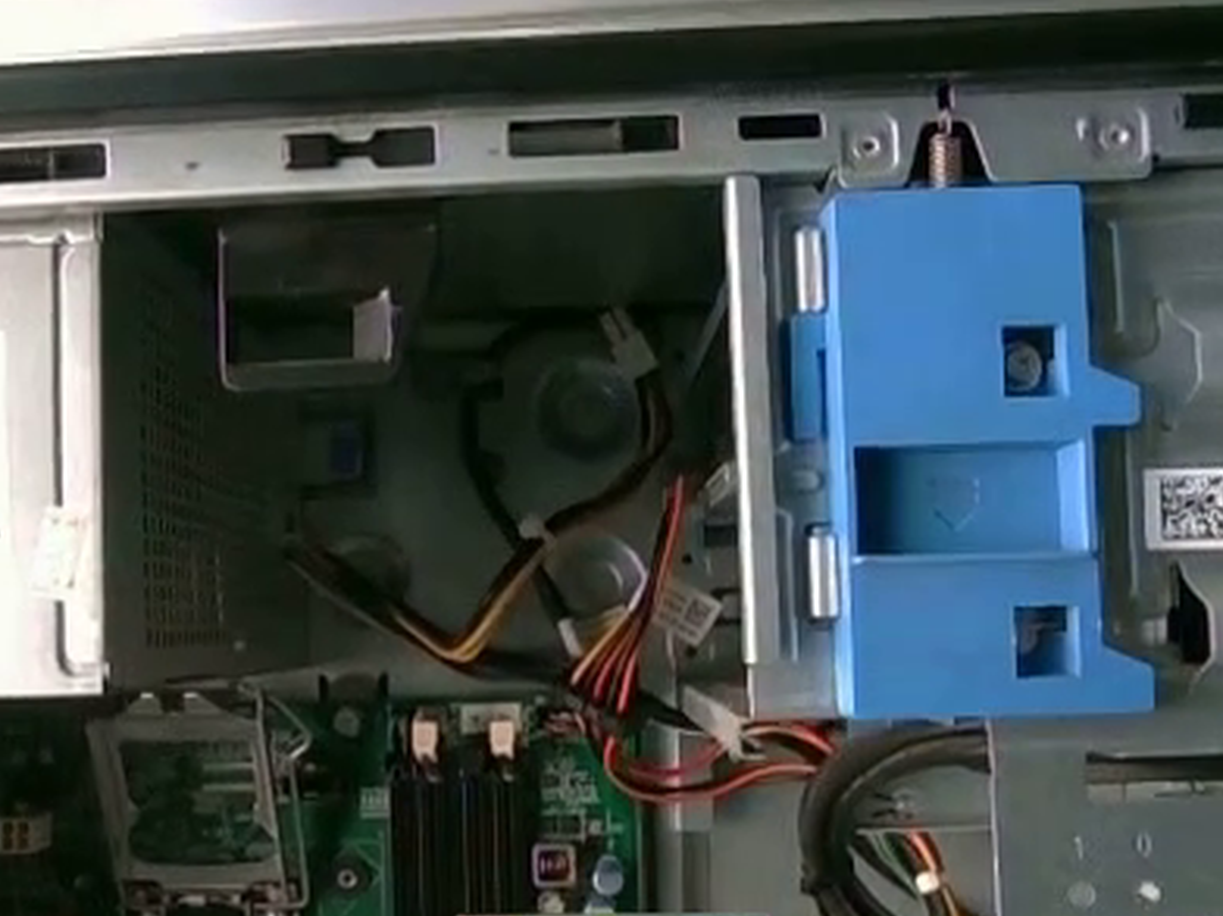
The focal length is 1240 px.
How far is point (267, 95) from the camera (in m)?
0.196
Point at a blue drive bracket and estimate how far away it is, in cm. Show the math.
Position in the image: (961, 392)
Opposite edges: (955, 188), (980, 713)
Size in pixels = sqrt((980 - 955)^2 + (713 - 188)^2) = 526 px
True size: about 8.0 cm
Depth = focal length * true size / size in pixels = 1240 * 8.0 / 526 = 18.9 cm
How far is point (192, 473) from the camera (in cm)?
25.4
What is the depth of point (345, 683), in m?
0.351
